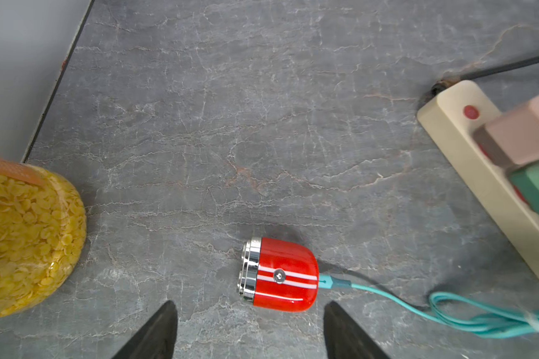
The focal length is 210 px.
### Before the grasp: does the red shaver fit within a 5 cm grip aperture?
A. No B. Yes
A. No

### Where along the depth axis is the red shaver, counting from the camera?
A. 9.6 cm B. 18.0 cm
B. 18.0 cm

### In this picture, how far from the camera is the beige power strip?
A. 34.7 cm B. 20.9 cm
B. 20.9 cm

